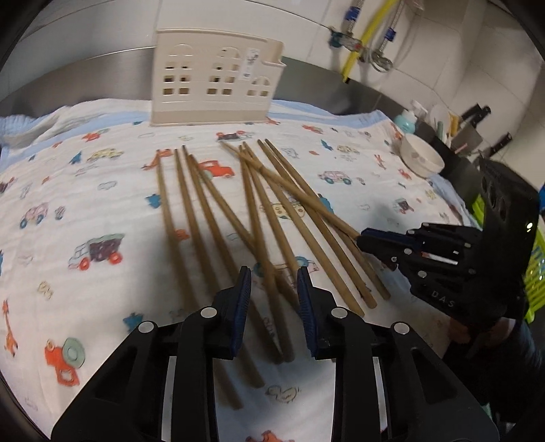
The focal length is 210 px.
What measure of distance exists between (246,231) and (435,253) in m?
0.183

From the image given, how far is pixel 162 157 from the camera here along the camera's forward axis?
0.203m

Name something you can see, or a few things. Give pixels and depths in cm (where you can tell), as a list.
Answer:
- white cloth (85,203)
- blue bottle (405,121): 44.0 cm
- pale bowl (422,158): 36.5 cm
- green basket (538,272)
- cream house-shaped utensil holder (214,78): 22.6 cm

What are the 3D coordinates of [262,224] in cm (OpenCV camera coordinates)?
(-1.1, 0.4, 18.3)

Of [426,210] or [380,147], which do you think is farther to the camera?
[380,147]

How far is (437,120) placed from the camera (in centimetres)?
39.9

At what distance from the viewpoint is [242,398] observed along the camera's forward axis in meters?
0.090

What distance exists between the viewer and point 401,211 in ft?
0.893

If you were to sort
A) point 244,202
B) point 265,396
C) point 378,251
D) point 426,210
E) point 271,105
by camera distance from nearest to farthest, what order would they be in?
point 265,396 → point 378,251 → point 244,202 → point 426,210 → point 271,105

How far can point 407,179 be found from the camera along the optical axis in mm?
368

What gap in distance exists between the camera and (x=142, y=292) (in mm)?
114

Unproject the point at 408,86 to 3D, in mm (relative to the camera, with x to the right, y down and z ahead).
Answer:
(409, -408, 446)

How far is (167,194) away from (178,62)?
0.571 ft

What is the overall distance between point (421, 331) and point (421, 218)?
19.9 cm

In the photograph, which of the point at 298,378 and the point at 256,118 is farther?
the point at 256,118

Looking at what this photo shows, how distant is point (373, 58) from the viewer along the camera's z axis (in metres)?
0.383

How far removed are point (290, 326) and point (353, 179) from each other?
0.227 meters

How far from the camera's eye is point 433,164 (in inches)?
14.12
